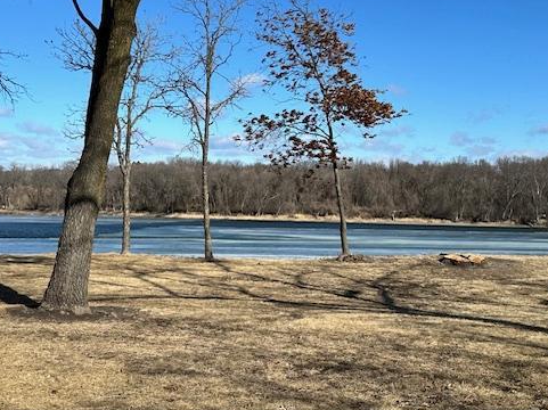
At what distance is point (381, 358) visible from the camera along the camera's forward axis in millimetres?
6366

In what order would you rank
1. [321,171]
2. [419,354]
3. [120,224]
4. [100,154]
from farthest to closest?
[120,224]
[321,171]
[100,154]
[419,354]

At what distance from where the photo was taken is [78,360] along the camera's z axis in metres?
6.04

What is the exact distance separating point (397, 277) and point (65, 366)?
9.95 metres

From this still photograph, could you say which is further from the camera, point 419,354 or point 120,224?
point 120,224

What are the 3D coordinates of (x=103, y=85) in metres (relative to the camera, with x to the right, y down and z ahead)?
(-2.23, -1.56, 8.37)

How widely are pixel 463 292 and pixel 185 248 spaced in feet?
53.8

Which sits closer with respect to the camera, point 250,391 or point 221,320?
point 250,391

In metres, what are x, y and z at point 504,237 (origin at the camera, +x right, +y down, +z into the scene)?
(15.96, 2.26, 42.89)

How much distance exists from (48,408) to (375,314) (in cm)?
554

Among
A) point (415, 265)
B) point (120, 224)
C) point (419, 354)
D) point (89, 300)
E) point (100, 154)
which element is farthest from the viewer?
point (120, 224)

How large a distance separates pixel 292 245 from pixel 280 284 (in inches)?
646

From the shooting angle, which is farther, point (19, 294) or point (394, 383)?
point (19, 294)

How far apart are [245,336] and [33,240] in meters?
26.3

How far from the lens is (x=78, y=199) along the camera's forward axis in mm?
8402

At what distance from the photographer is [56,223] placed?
5629 centimetres

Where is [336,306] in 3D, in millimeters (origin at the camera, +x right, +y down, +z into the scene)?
(1020, 1656, 10197)

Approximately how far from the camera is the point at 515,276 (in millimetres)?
14976

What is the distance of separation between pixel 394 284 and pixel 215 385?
28.6 feet

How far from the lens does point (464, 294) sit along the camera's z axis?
12.0 m

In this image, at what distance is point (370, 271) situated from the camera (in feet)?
51.4

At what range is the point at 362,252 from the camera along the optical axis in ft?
82.7

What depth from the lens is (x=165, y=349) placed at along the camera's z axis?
6.64 meters
